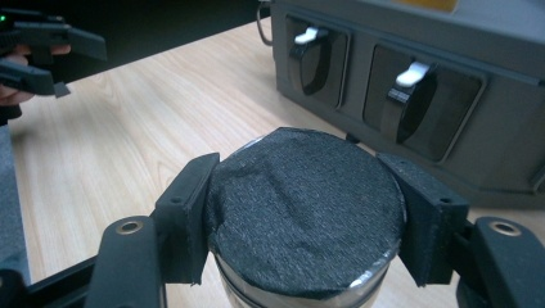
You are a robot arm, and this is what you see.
What's the camera depth reading for point 127,189 in mm? Leave out the unit.
Answer:
295
I need to know which of point 50,162 and the cloth-textured black lid near 307,212 is farther from the camera. Answer "None" if you can't see it.
Answer:
point 50,162
